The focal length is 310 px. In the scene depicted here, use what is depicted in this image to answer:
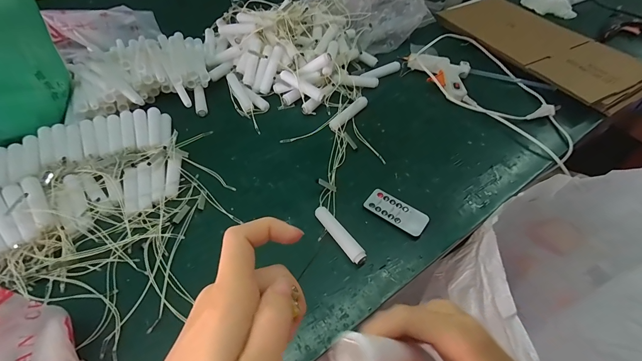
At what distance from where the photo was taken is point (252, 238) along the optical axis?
6.93 inches

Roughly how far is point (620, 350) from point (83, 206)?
0.781 meters

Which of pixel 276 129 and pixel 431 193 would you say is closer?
pixel 431 193

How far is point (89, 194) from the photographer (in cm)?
44.5

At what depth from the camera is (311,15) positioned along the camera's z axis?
638mm

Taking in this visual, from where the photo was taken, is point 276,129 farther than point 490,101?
No

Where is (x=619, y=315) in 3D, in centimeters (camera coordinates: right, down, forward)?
(44.4, 20.0, 46.7)

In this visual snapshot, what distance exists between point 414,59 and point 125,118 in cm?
54.6

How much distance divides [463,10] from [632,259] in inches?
27.77

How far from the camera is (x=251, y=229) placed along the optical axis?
0.177m

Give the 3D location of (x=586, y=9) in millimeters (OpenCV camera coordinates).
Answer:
(749, -481, 886)

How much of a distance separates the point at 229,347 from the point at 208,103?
523 mm

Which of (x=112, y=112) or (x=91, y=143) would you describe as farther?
(x=112, y=112)

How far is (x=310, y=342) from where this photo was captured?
33.4 cm

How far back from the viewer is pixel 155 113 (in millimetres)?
541

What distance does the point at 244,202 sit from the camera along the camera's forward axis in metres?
0.449

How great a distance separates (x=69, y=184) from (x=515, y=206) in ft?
2.222

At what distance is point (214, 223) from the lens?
0.427m

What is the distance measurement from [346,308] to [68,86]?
608 millimetres

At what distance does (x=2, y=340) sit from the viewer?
0.272 metres

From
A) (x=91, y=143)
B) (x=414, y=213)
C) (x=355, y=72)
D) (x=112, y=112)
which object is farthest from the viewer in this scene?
(x=355, y=72)

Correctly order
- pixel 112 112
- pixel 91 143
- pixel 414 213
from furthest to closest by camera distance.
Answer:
pixel 112 112 → pixel 91 143 → pixel 414 213

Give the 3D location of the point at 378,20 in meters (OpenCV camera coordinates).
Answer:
(0.130, -0.361, 0.711)
